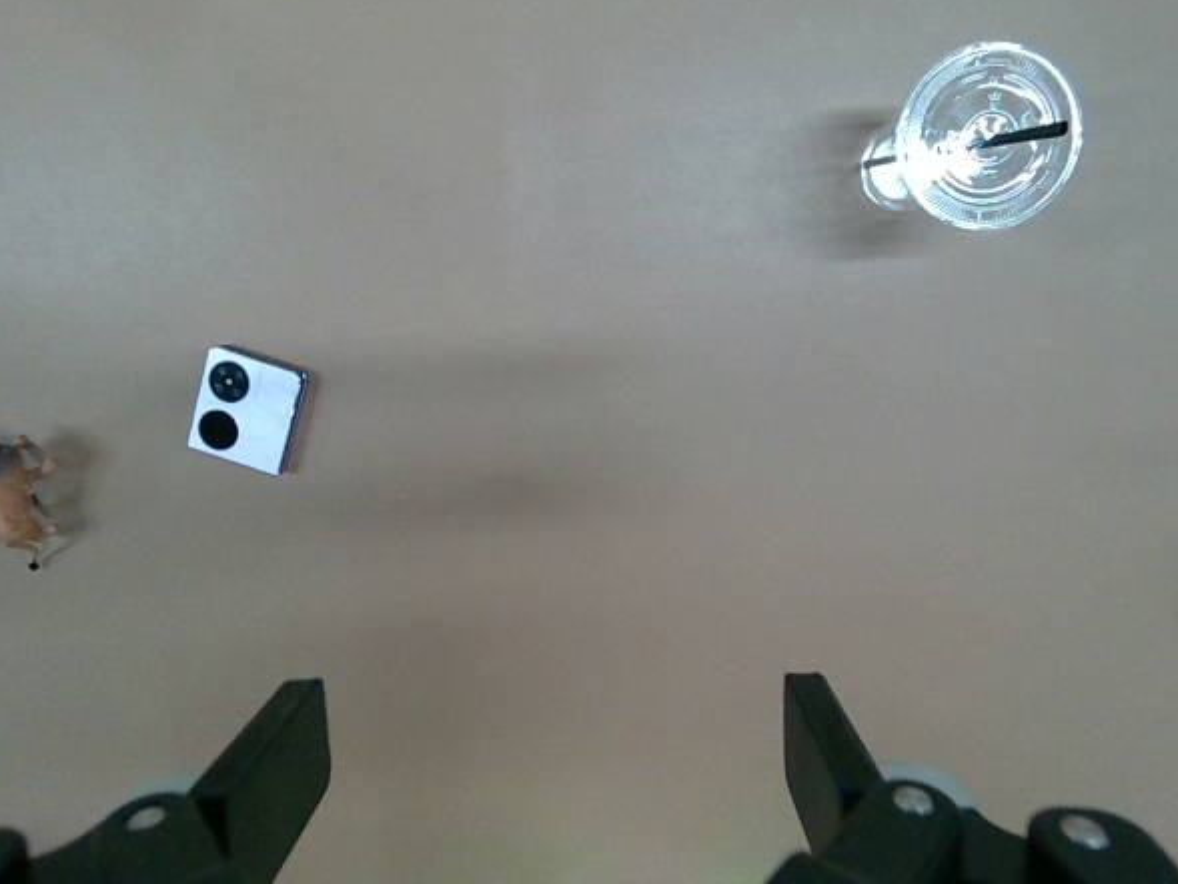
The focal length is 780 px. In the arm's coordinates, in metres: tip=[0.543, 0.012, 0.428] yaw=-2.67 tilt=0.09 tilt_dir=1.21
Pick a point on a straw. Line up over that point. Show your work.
Straw: pixel (1038, 133)
Spot straight below the gripper: (626, 383)
Offset right in the image: about 0.210 m
Offset up in the image: about 0.150 m
Image right, in the arm's axes = (cos(yaw), sin(yaw)) = (cos(-2.67), sin(-2.67)) = (-0.891, -0.454)
Image up, in the arm's axes = (-sin(yaw), cos(yaw)) = (0.454, -0.891)
Move = offset right * image right + offset up * image up = 0.210 * (-0.891, -0.454) + 0.150 * (0.454, -0.891) = (-0.119, -0.229) m
New position = tip + move = (0.543, 0.012) + (-0.119, -0.229) = (0.424, -0.217) m
Length of the move = sqrt((-0.119)^2 + (-0.229)^2) = 0.258 m
Lined up before moving (within 0.02 m)? 0.258 >= 0.02, so no
